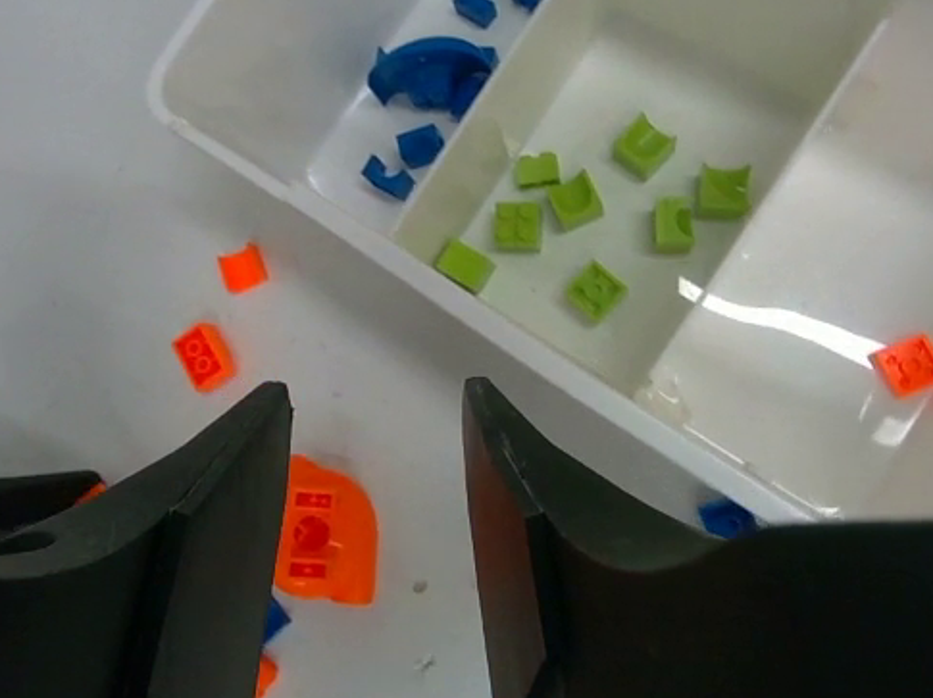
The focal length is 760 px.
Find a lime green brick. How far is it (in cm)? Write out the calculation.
Location: (460, 262)
Opposite edges: (442, 251), (488, 280)
Span in the image = √((488 - 442)² + (280 - 251)²) = 54 px
True span ≈ 2.0 cm
Depth = focal length · true span / span in the image = 760 · 2.0 / 54 = 28.1 cm
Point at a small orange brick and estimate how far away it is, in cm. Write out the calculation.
Location: (908, 364)
Opposite edges: (899, 343), (920, 390)
Span in the image = √((920 - 899)² + (390 - 343)²) = 51 px
True span ≈ 1.6 cm
Depth = focal length · true span / span in the image = 760 · 1.6 / 51 = 23.8 cm
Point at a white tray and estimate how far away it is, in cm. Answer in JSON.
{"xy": [818, 47], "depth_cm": 23.4}
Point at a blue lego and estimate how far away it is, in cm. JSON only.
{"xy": [478, 8], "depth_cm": 30.1}
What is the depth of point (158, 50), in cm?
35.4
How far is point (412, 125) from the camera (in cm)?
30.9
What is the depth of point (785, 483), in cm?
25.2
